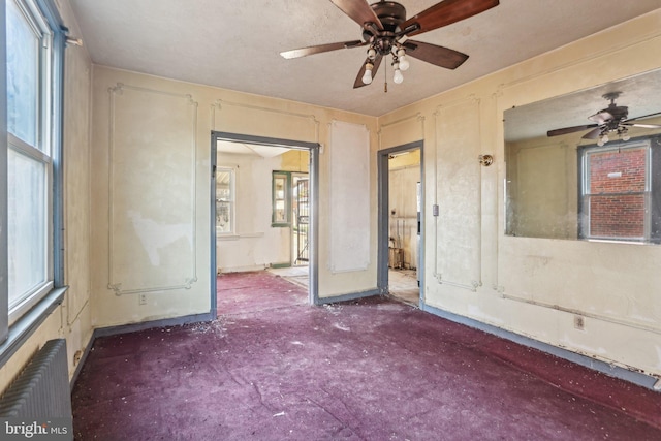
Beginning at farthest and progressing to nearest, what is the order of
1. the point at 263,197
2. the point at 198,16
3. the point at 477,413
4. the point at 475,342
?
the point at 263,197 → the point at 475,342 → the point at 198,16 → the point at 477,413

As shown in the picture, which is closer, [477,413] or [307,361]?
[477,413]

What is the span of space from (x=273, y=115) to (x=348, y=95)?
3.13ft

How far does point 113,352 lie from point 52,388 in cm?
157

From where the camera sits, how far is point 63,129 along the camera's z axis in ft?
6.94

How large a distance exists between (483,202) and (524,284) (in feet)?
2.90

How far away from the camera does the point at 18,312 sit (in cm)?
149

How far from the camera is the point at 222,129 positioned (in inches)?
149

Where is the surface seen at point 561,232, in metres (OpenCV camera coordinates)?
(2.00, 0.11, 2.87)

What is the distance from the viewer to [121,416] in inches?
77.4

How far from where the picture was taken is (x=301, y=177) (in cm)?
755

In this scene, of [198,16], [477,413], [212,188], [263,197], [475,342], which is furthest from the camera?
[263,197]

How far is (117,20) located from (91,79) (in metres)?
0.95

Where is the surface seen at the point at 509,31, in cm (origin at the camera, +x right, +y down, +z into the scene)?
(139, -147, 257)

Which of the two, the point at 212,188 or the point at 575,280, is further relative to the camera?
the point at 212,188

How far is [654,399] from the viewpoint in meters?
2.19

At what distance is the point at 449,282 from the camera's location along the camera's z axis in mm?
3842

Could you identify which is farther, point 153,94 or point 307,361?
point 153,94

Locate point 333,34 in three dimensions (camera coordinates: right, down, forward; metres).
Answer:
(0.02, -1.48, 2.64)

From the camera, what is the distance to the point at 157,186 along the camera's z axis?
346 centimetres

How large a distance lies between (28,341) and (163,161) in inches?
91.8

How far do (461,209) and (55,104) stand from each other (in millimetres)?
3595

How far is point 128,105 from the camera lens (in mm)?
3318
